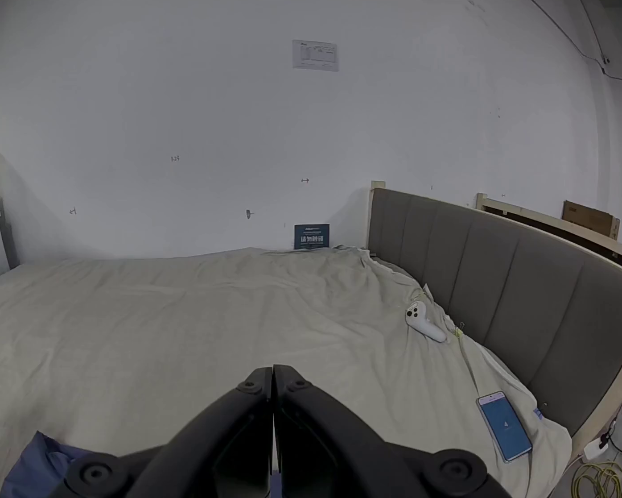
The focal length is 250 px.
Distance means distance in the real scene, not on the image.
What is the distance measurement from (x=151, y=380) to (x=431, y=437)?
1.704 ft

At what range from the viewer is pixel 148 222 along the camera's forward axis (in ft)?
3.450

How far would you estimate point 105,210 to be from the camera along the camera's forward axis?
97.4 cm

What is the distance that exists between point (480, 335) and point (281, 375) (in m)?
0.608

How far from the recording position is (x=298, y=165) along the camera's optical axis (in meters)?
1.150

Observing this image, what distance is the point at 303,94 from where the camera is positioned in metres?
1.053

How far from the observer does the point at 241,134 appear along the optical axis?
1.047m

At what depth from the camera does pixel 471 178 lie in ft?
4.519

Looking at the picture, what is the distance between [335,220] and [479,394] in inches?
39.62

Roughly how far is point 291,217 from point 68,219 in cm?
122.1

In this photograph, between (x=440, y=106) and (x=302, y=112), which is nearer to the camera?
(x=302, y=112)

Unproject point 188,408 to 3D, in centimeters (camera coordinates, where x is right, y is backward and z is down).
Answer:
(-20.5, -34.6, 27.7)

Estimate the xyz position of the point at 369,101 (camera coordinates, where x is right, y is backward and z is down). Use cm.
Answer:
(31.3, -112.5, -73.7)

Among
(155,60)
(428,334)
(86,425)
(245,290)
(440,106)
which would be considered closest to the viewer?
(86,425)

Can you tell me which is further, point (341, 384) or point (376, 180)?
point (376, 180)

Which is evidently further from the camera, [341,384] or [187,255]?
[187,255]

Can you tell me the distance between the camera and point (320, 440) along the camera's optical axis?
6.0 cm

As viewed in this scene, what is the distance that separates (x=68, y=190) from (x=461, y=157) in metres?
2.230

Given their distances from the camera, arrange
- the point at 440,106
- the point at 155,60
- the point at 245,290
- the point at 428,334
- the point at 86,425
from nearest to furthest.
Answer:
the point at 86,425 → the point at 428,334 → the point at 245,290 → the point at 155,60 → the point at 440,106

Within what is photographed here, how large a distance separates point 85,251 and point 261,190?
1.025 m

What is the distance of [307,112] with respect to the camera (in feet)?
3.548

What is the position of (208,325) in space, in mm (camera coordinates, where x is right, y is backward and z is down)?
(-254, -579, 191)

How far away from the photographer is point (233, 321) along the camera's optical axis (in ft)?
1.972
